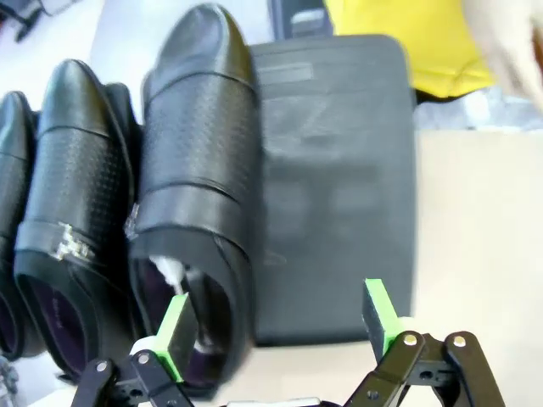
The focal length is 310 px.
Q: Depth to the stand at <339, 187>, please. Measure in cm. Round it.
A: around 22 centimetres
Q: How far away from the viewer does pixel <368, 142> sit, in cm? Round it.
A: around 21 centimetres
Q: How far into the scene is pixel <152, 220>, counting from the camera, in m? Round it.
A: around 0.15 metres
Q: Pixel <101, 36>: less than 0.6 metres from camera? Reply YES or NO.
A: NO
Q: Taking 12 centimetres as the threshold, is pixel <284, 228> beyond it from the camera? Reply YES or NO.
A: YES
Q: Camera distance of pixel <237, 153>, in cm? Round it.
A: around 17 centimetres
